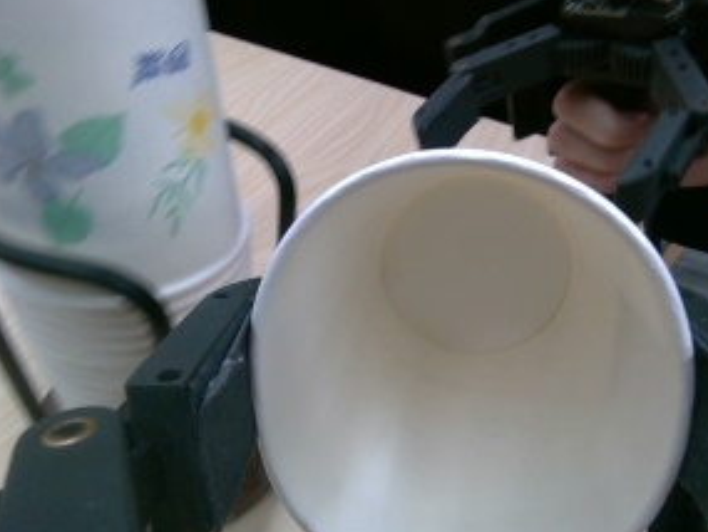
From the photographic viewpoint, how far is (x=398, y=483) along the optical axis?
95 mm

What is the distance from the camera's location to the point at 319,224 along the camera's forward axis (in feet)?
0.279

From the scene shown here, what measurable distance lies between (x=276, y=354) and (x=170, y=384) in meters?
0.023

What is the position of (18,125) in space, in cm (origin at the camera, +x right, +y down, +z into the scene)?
(-7.0, -2.9, 11.9)

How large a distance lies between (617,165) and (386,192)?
192mm

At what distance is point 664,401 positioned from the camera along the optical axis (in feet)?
0.250

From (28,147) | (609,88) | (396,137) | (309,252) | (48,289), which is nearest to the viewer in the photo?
(309,252)

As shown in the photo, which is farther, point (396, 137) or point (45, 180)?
point (396, 137)

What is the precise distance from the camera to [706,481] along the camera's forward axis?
7.0 centimetres

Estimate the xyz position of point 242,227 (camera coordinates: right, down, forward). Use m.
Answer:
(-0.034, -0.012, 0.171)

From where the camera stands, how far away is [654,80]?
0.205 m

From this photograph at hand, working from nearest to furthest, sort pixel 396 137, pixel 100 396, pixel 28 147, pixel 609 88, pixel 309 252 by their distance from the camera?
pixel 309 252, pixel 28 147, pixel 100 396, pixel 609 88, pixel 396 137

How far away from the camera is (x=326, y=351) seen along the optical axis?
0.331 feet

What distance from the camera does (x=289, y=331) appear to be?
9.1 cm

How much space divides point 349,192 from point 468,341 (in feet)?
0.219

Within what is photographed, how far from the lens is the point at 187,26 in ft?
0.415

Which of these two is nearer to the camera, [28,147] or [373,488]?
[373,488]

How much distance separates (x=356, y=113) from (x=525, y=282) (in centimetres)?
42.1

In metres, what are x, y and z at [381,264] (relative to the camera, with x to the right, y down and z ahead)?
(0.007, 0.000, 0.128)

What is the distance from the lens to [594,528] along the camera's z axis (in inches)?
3.10

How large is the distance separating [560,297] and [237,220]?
97 mm

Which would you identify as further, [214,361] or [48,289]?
[48,289]

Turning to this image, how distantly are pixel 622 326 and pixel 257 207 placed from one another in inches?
12.39
